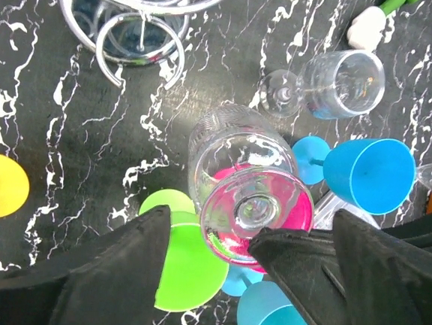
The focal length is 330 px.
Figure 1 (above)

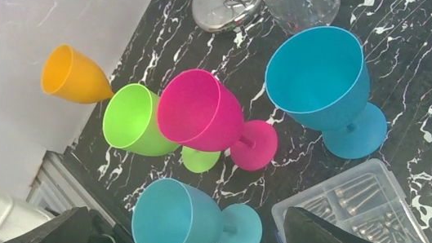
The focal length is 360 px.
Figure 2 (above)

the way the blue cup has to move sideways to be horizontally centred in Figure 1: left.
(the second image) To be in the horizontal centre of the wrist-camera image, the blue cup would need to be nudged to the left.
